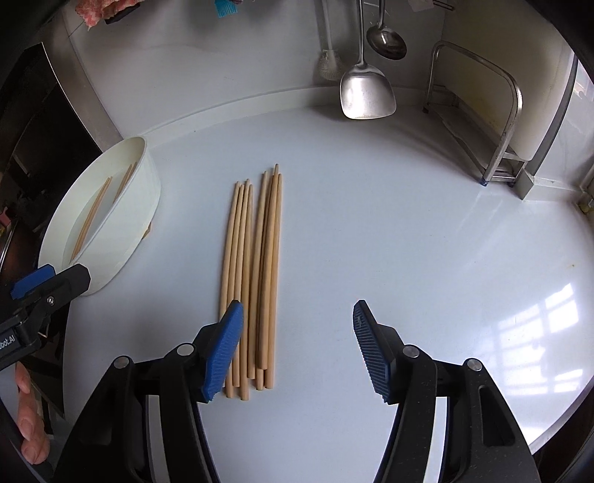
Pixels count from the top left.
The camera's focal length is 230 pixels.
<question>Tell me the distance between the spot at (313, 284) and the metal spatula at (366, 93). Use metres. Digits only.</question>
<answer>0.299</answer>
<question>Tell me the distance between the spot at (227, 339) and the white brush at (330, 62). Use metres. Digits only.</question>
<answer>0.415</answer>
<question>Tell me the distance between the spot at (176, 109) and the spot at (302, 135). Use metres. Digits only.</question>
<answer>0.277</answer>
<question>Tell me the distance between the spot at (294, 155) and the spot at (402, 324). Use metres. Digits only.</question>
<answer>0.249</answer>
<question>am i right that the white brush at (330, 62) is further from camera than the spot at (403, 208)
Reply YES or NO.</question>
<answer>YES</answer>
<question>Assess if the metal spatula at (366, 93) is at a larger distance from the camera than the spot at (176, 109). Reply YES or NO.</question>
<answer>NO</answer>
